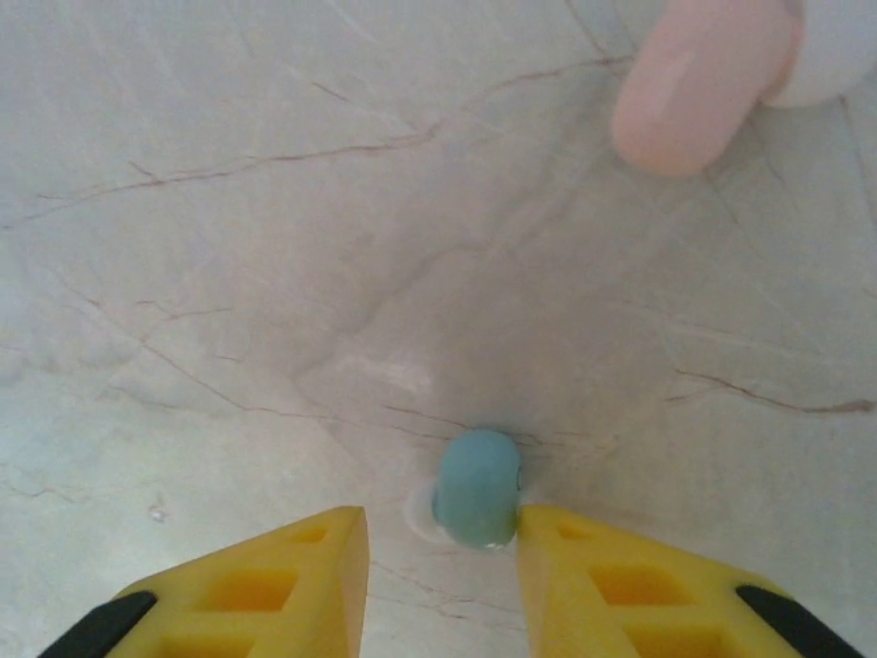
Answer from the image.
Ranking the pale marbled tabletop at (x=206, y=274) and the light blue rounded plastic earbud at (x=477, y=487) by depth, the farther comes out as the pale marbled tabletop.
